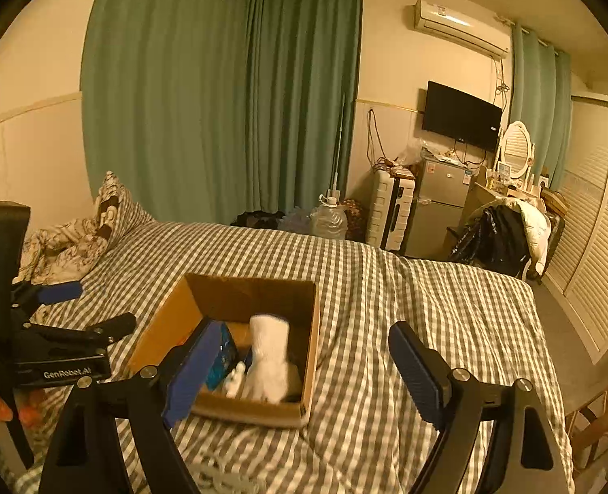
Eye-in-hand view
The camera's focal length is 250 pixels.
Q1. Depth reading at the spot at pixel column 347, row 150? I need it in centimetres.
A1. 199.3

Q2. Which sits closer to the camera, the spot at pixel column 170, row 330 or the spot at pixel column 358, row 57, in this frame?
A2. spot at pixel column 170, row 330

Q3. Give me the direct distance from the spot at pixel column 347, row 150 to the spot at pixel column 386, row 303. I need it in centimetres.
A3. 179.7

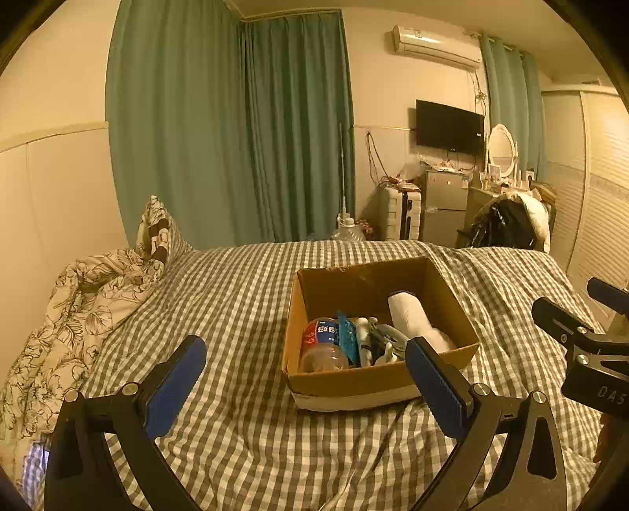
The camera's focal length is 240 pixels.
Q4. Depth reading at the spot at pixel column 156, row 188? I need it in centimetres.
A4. 88.8

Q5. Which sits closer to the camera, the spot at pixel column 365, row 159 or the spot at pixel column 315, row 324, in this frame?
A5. spot at pixel column 315, row 324

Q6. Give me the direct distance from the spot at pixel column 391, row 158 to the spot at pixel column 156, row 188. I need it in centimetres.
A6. 185.6

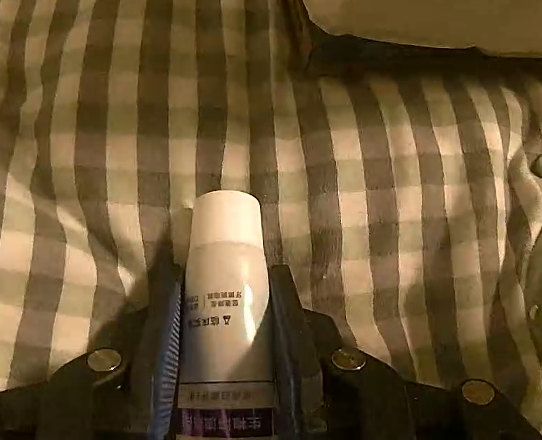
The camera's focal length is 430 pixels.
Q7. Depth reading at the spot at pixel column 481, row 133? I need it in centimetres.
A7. 13.5

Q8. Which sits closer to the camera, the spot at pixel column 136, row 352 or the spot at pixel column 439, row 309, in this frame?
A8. spot at pixel column 136, row 352

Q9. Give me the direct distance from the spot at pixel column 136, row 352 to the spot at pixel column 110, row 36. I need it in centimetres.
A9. 9.8

